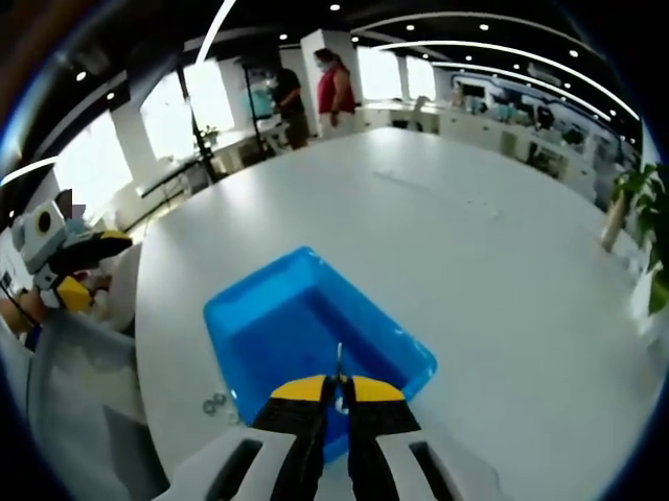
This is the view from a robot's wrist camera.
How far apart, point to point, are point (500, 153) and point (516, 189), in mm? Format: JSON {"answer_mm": 1939}
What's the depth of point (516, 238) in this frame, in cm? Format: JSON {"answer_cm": 26.8}
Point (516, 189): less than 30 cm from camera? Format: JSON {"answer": false}
